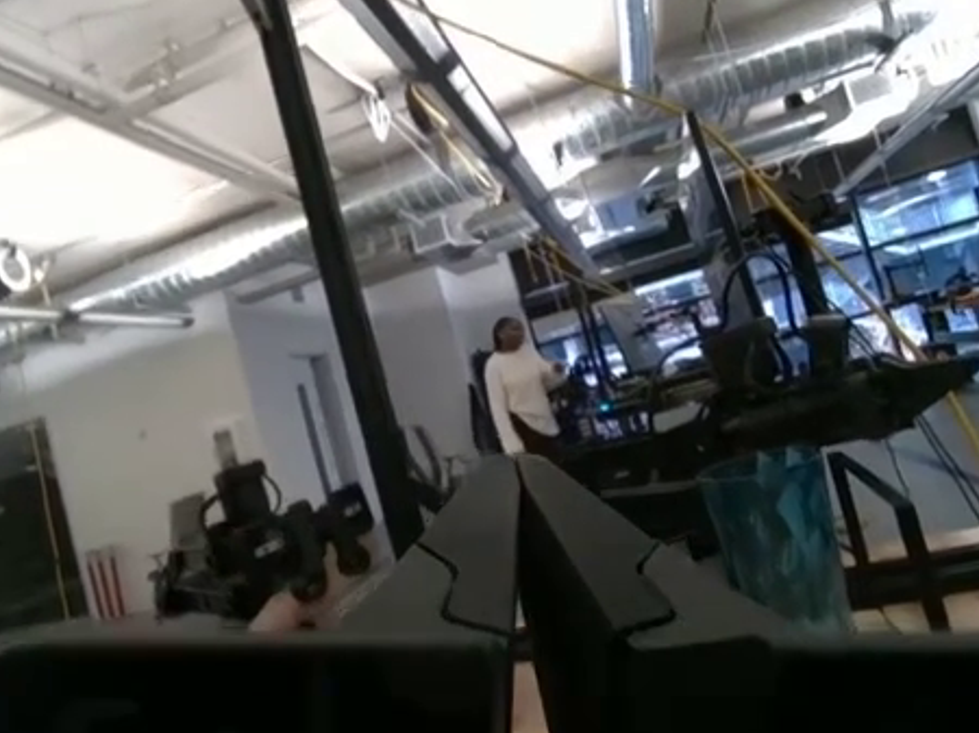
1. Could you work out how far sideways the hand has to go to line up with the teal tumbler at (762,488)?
Right: 20.1 centimeters.
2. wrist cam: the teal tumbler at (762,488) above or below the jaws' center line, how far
Down: 19.7 centimeters.
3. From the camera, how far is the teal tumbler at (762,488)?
48.7 centimeters.
